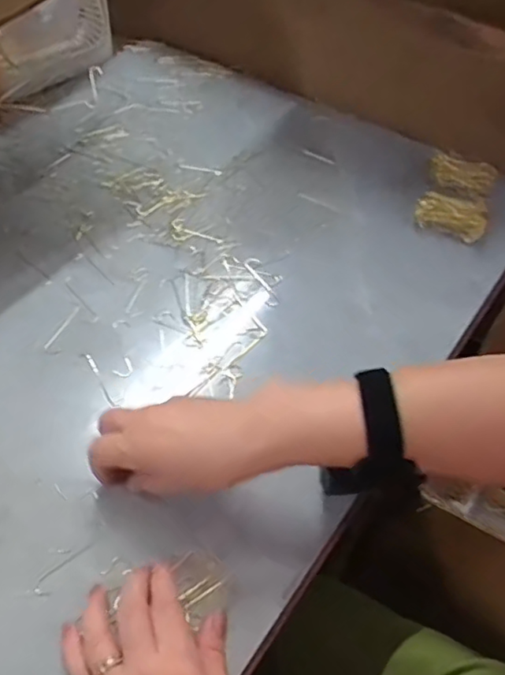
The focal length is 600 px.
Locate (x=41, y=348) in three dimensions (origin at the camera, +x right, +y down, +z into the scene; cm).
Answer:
(-18.9, 0.9, 52.0)

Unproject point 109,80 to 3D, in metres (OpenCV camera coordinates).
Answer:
(-0.203, -0.360, 0.843)

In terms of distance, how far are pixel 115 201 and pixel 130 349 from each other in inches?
8.50

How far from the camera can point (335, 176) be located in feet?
2.360

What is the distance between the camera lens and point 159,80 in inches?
33.50

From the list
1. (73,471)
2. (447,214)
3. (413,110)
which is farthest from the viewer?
(413,110)

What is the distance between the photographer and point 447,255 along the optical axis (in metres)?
0.649

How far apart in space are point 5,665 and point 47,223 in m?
0.431

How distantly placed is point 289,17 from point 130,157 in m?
0.280

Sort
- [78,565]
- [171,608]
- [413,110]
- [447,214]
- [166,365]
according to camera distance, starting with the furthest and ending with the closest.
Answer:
[413,110], [447,214], [166,365], [78,565], [171,608]

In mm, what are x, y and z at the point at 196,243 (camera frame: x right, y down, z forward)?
(-59, -98, 627)

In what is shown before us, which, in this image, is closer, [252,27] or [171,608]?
[171,608]

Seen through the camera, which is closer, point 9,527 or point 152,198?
point 9,527

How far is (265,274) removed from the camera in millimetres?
607

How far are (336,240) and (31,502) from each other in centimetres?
40.0

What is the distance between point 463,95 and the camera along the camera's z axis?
72.8 cm

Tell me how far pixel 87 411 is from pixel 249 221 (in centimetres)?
29.4

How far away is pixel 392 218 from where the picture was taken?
26.74 inches

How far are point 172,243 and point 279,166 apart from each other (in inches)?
7.28

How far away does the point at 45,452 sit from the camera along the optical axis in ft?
1.501

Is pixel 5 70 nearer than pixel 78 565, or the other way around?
pixel 78 565

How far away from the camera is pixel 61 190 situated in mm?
669

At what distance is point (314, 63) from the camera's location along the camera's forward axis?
82.0cm
